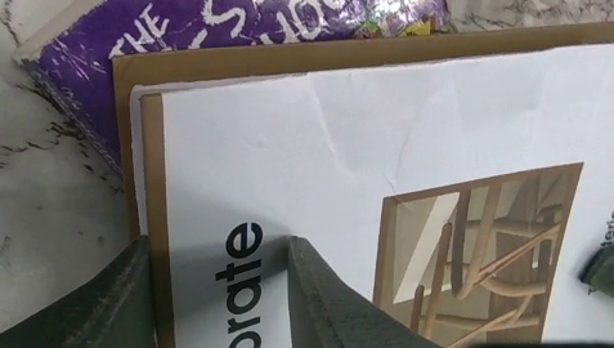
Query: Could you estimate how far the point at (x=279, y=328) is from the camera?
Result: 0.158 meters from the camera.
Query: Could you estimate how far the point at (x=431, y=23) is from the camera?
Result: 0.213 meters from the camera.
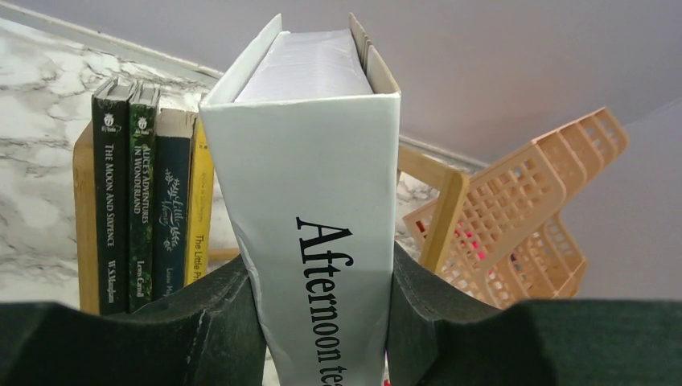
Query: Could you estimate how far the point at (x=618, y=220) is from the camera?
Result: 0.718 meters from the camera.
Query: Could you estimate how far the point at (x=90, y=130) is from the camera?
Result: 0.220 meters from the camera.
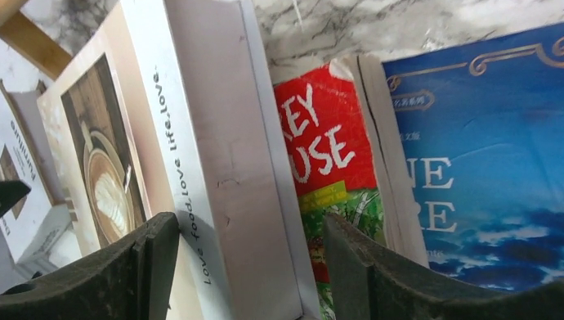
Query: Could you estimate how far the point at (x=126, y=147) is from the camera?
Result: 0.166 meters from the camera.
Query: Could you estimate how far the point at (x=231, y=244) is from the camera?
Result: 0.135 meters from the camera.
